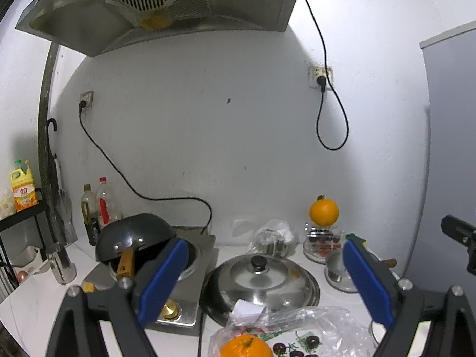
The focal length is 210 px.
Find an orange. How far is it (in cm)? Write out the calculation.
Position in the image: (324, 210)
Endpoints: (315, 224), (333, 200)
Size in the image = sqrt((333 - 315)^2 + (224 - 200)^2) = 30 px
Physical size: about 9.2 cm
Distance from the camera = focal length * physical size / size in the image = 210 * 9.2 / 30 = 64.4 cm
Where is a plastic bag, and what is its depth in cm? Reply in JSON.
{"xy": [346, 348], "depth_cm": 28.3}
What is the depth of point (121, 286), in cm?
6.4
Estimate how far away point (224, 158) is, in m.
0.715
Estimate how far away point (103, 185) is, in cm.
62.6
